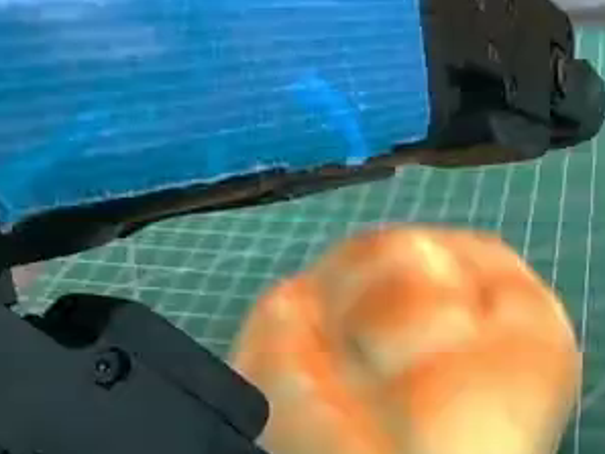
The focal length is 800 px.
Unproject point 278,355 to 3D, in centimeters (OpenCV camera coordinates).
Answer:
(-0.5, 2.6, 16.1)

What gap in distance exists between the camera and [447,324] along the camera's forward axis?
5.99 inches

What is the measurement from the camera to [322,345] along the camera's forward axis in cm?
16.2

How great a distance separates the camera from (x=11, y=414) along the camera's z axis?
0.08m

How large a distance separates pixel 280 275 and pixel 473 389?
0.11 meters

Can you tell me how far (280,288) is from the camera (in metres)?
0.18

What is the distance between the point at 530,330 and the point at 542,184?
0.11 metres

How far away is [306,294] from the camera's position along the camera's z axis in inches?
6.84

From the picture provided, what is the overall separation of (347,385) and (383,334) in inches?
0.48

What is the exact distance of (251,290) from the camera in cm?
24.2

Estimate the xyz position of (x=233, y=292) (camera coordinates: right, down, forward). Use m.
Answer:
(-0.020, 0.020, 0.243)

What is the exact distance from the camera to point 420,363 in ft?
0.49

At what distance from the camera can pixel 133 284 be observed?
254 mm

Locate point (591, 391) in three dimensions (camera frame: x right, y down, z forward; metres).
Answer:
(0.071, 0.041, 0.187)

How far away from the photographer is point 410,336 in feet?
0.50
